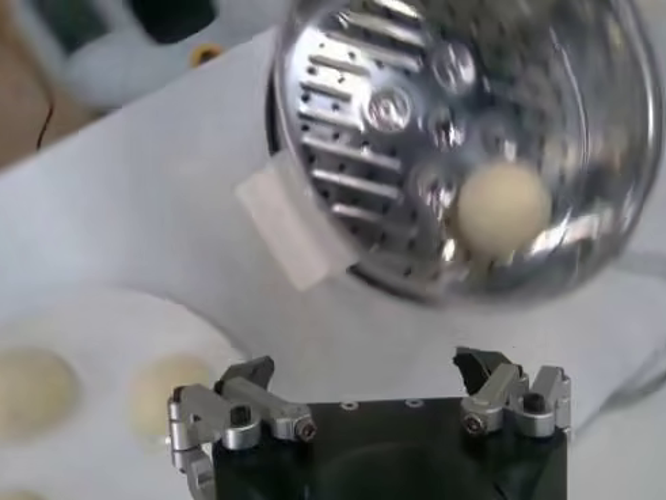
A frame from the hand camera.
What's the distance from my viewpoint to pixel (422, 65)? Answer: 0.368 m.
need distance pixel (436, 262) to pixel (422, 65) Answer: 0.162 m.
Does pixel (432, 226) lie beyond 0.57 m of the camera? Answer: No.
